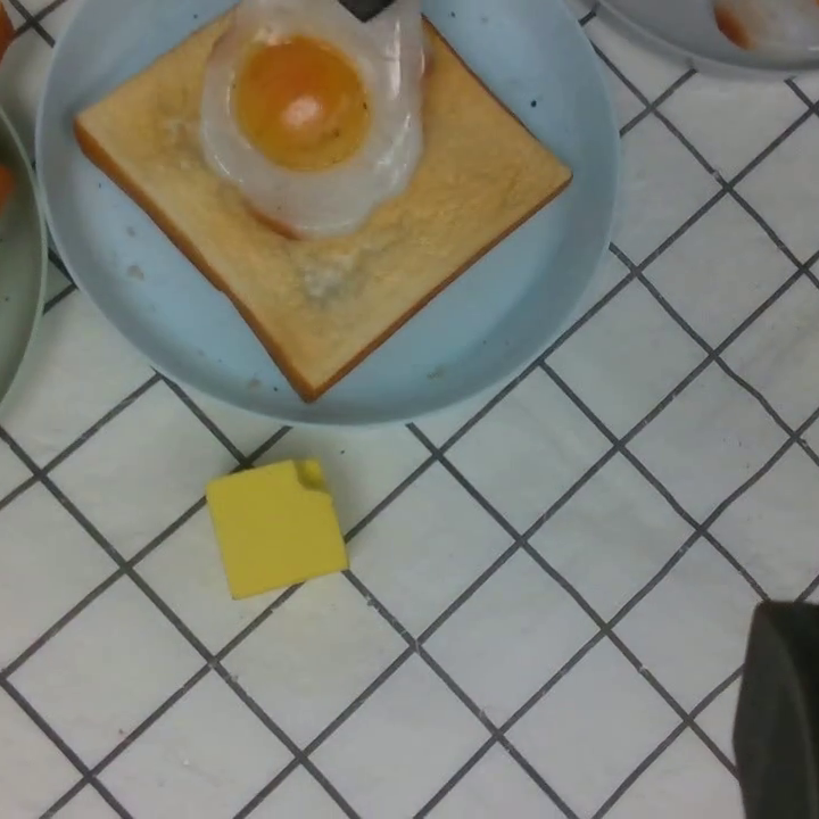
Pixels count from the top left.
**Question:** How wide must the gripper open to fit around the yellow block?
1. 8 millimeters 2. 13 millimeters 3. 34 millimeters 4. 21 millimeters
**Answer:** 3

**Question:** whats closer to the camera the light-blue plate at (495, 316) or the yellow block
1. the yellow block 2. the light-blue plate
**Answer:** 1

**Question:** Report the depth value at the fried egg at (313, 72).
1. 533 millimeters 2. 310 millimeters
**Answer:** 2

